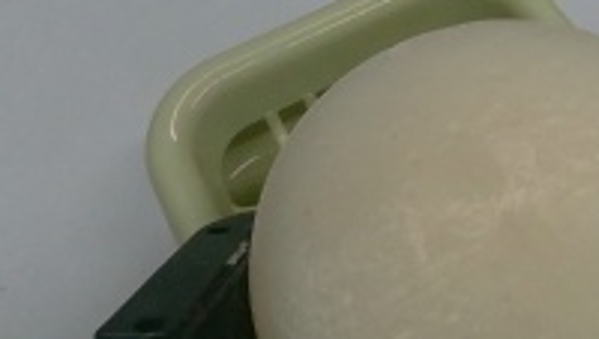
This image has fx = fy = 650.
<question>How far from the camera would you say the spot at pixel (x=142, y=316) is?</question>
<answer>roughly 7.2 centimeters</answer>
<question>How far from the camera would you say the green tray at (x=250, y=109) is?</question>
<answer>roughly 13.4 centimeters</answer>
<question>How far from the camera would you say the spot at pixel (x=151, y=250) is?</question>
<answer>roughly 15.1 centimeters</answer>
<question>How far from the camera would you say the spot at pixel (x=253, y=175) is?</question>
<answer>roughly 13.9 centimeters</answer>
<question>How far from the camera would you say the spot at pixel (x=483, y=223) is?</question>
<answer>roughly 6.8 centimeters</answer>
<question>How far from the camera would you say the spot at pixel (x=534, y=220) is?</question>
<answer>roughly 6.7 centimeters</answer>
<question>What's the distance between the green tray at (x=250, y=109) and the spot at pixel (x=280, y=247)?</question>
<answer>roughly 6.1 centimeters</answer>
